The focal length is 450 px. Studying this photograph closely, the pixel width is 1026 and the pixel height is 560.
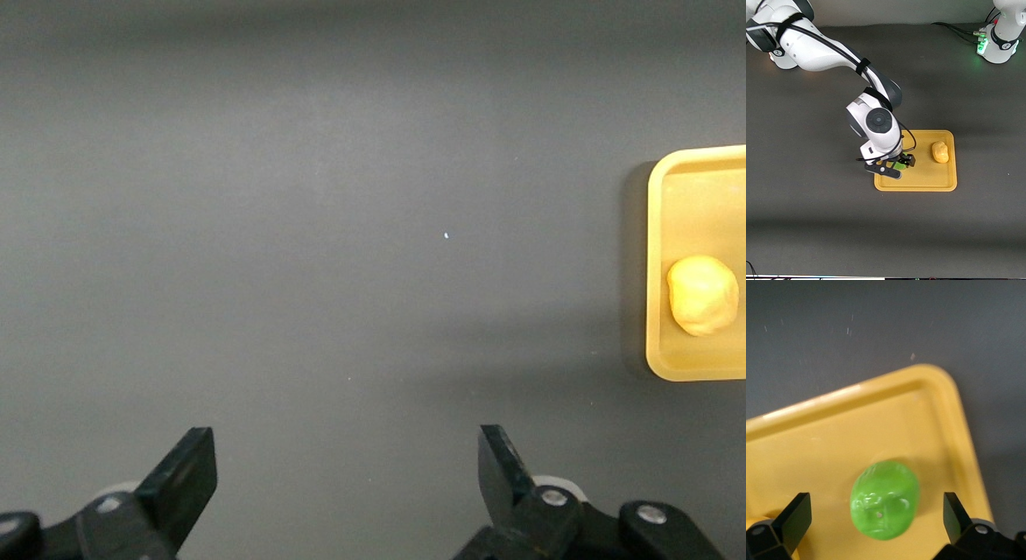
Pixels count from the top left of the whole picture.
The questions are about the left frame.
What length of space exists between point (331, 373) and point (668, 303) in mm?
419

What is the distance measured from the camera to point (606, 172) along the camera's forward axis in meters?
0.523

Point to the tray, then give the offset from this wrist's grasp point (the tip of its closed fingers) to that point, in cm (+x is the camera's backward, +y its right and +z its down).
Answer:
[699,187], offset (-35.0, 38.2, -17.5)

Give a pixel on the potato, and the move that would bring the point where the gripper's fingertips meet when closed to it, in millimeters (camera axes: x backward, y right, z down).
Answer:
(704, 294), offset (-316, 362, -52)

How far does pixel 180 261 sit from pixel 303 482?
337mm

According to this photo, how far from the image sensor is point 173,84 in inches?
21.68

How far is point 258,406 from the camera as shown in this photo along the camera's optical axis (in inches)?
23.68

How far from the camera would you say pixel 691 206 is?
1.699 feet

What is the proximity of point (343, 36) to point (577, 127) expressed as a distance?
29.3 cm

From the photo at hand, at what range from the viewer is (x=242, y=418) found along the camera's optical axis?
606mm

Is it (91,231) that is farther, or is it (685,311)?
(91,231)

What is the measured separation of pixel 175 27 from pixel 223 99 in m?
0.102

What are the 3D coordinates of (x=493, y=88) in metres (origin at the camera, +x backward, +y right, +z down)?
(-0.520, 0.135, -0.228)

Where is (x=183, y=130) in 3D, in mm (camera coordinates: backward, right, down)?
(-558, -240, -192)

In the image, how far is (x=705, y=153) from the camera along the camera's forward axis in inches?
18.98

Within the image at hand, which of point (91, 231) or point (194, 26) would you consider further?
point (91, 231)

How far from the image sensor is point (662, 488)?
0.570 m

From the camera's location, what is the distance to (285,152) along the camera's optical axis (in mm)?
551

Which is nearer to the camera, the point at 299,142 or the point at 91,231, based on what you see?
the point at 299,142
